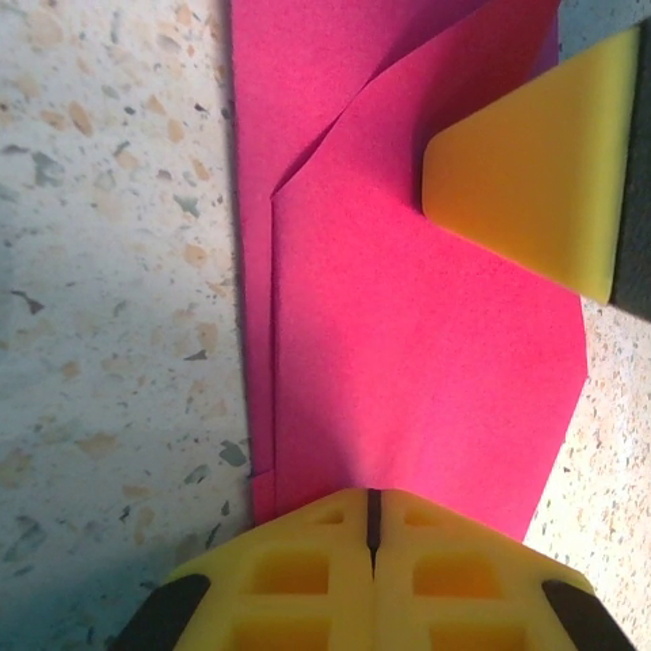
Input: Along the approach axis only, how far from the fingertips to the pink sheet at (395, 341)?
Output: The pink sheet at (395, 341): 0.017 m.
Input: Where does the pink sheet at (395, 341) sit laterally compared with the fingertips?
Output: It comes to 0.003 m to the right.
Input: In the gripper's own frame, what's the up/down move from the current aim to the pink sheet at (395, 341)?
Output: I'd say 0.027 m up.
